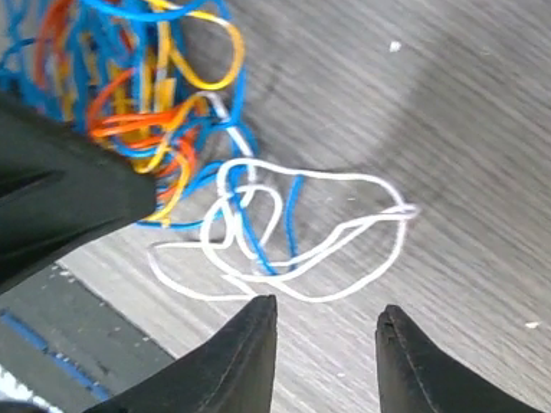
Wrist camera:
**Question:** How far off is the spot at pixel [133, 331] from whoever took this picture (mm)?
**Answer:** 267

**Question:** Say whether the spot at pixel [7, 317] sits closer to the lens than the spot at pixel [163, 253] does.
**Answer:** nope

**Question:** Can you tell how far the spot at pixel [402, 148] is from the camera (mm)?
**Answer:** 167

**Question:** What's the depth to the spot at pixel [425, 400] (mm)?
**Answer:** 79

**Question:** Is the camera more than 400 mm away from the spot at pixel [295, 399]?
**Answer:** nope

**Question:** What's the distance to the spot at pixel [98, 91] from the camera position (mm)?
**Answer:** 188

